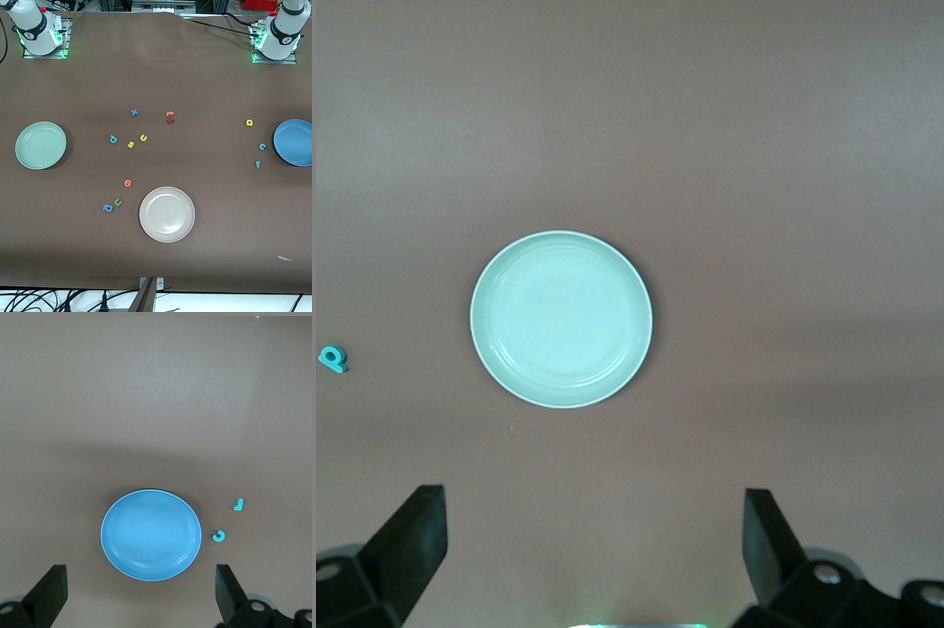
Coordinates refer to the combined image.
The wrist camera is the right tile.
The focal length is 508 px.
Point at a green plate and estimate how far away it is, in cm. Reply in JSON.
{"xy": [561, 319], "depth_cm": 57.4}
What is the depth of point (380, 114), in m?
0.537
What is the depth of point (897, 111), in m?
0.527
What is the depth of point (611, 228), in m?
0.557
